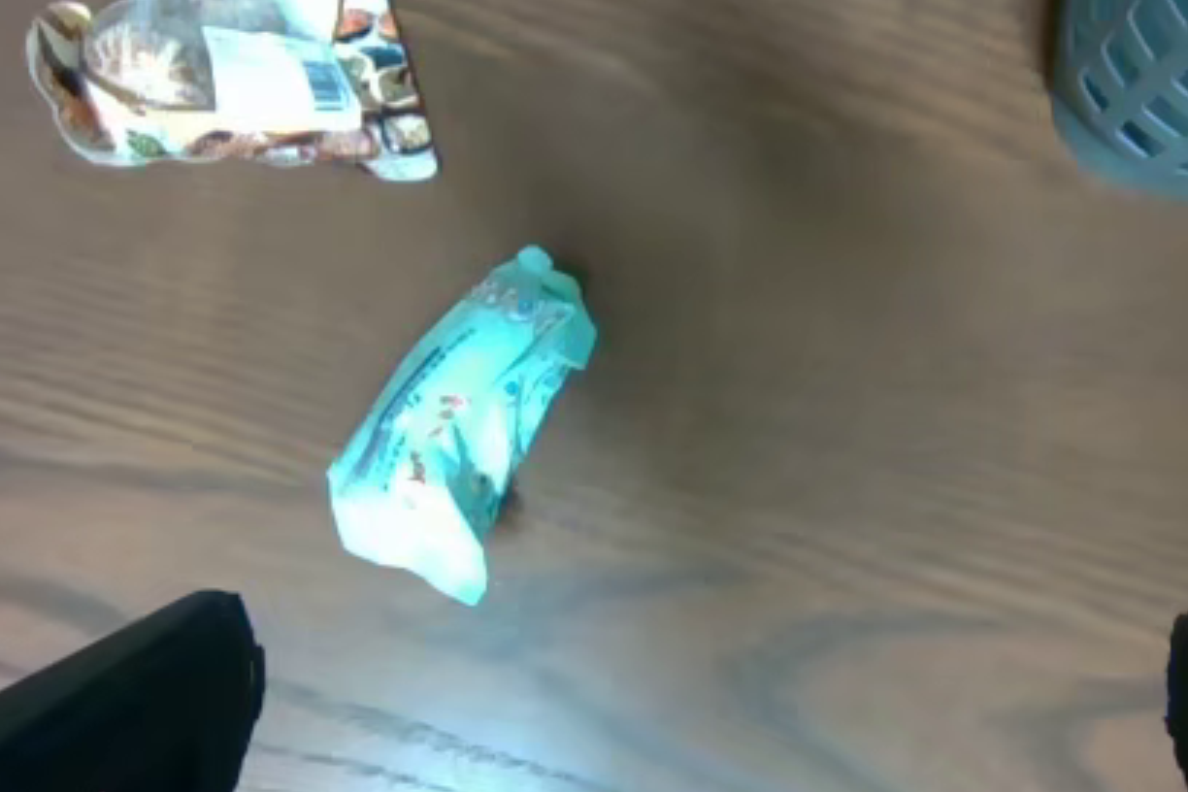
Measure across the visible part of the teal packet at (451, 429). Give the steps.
Real span ~ 12.6 cm
Endpoints: (390, 567), (533, 248)
Apparent span = sqrt((533 - 390)**2 + (567 - 248)**2) = 350 px
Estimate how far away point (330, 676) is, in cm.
32.2
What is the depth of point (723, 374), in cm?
36.4
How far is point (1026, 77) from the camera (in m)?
0.414
